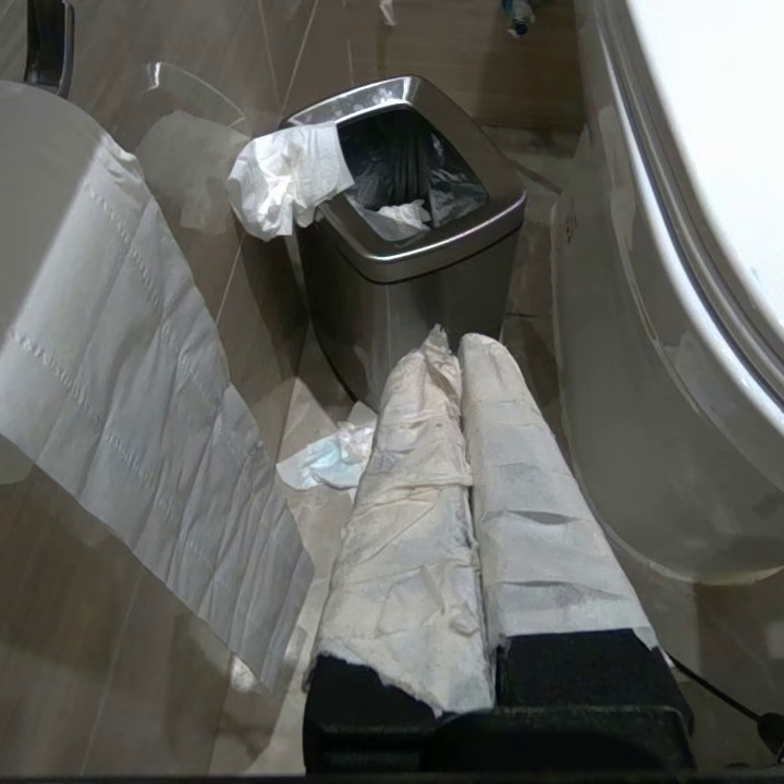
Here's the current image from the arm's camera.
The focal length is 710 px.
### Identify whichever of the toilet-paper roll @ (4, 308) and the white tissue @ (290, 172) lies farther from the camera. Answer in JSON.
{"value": "white tissue"}

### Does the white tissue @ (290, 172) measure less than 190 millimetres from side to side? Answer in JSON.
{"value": true}

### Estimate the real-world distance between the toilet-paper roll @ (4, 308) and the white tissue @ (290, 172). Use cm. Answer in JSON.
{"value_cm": 48.6}

